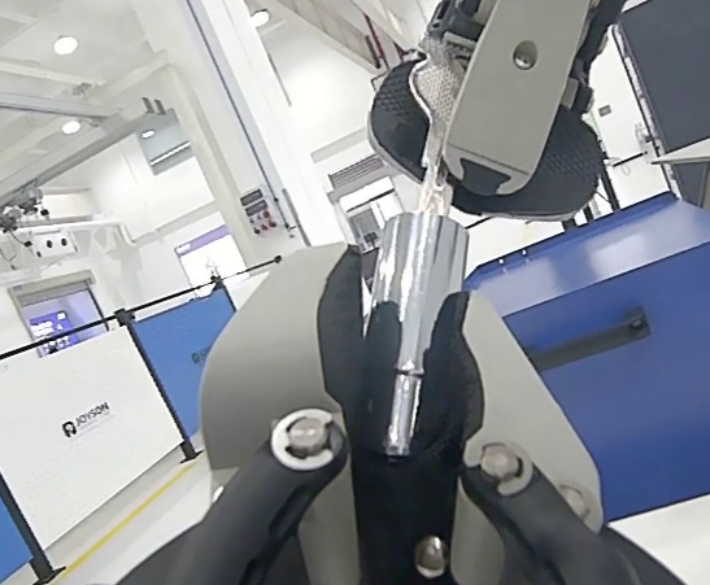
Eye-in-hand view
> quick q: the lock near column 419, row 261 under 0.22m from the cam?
yes
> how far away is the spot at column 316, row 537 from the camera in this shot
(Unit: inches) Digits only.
3.5
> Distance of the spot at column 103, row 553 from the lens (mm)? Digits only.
3321
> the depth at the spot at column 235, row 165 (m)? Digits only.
5.534
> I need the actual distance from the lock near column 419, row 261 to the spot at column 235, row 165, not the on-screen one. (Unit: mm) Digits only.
5621
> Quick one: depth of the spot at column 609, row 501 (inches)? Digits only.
25.0
